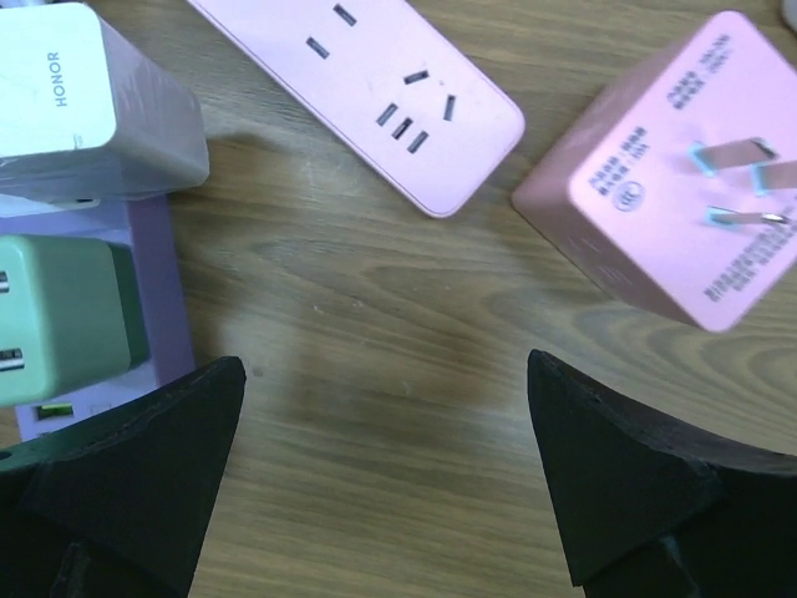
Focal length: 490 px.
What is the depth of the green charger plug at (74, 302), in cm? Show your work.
Physical size ≈ 3.9 cm
Edge pixels: (74, 238), (74, 389)
Apparent size = 389 − 238 = 151 px
Depth = focal length × physical size / apparent size = 490 × 3.9 / 151 = 12.7 cm
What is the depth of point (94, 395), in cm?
16.1
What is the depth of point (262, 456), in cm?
19.5
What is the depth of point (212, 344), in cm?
18.9
